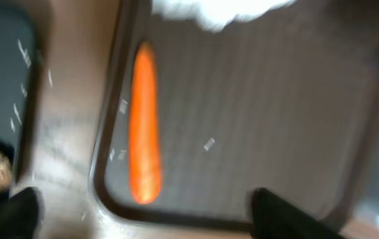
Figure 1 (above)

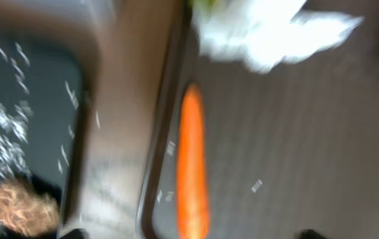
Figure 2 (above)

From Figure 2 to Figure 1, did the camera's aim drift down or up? down
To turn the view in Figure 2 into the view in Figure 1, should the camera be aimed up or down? down
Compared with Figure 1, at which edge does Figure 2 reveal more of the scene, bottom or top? top
